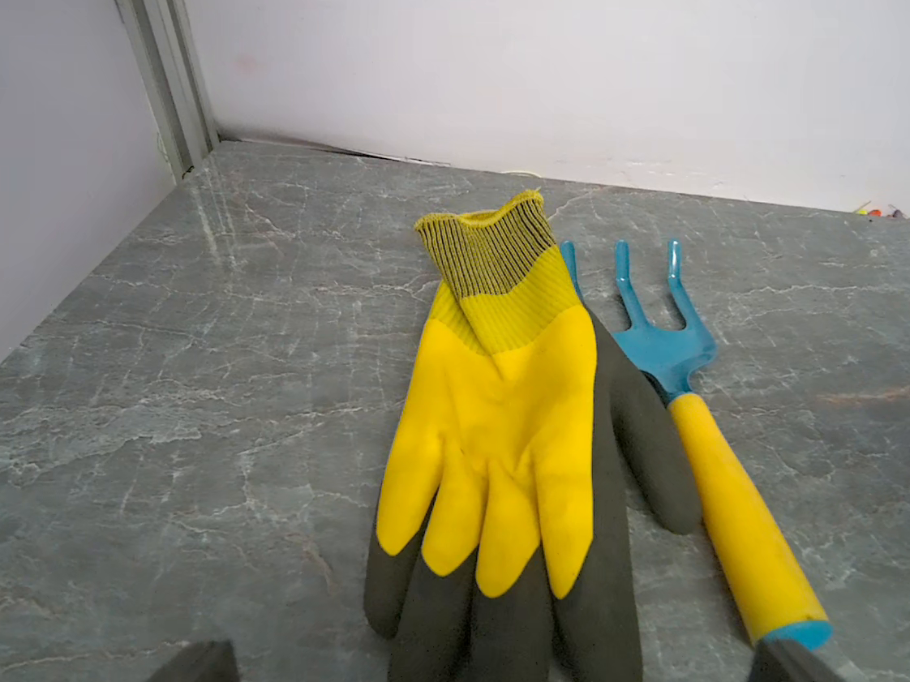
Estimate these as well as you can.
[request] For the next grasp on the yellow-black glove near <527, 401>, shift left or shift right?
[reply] right
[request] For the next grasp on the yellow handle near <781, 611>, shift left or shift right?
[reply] right
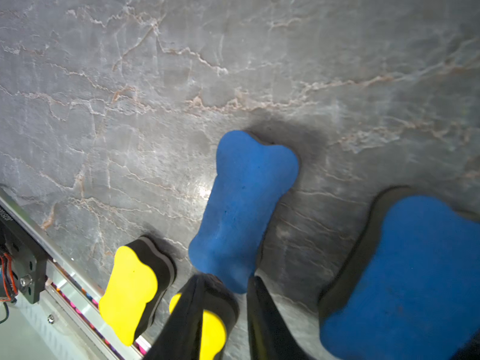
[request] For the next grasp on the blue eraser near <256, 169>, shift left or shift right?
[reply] right
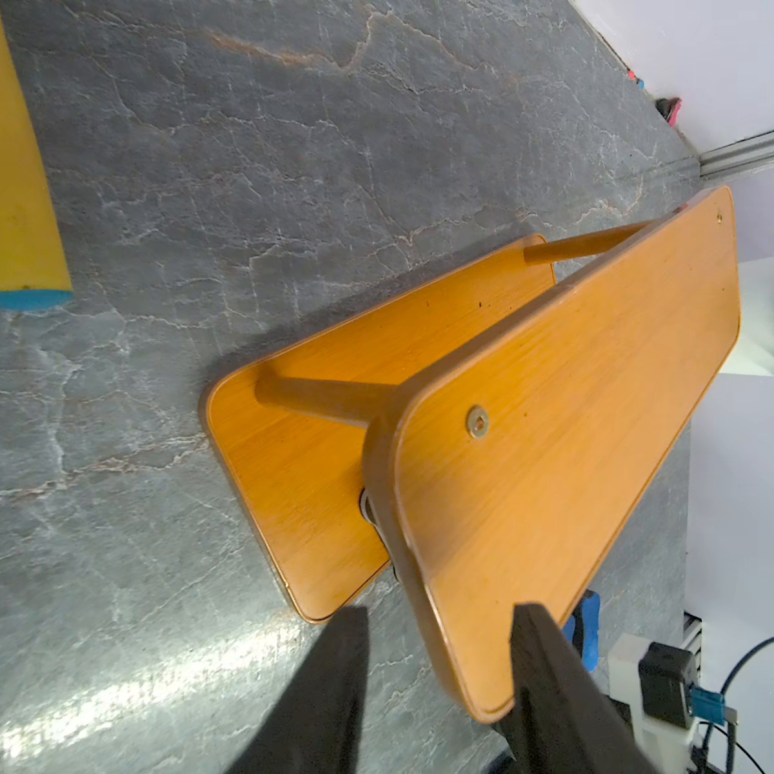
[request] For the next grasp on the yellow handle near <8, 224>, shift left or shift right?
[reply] left
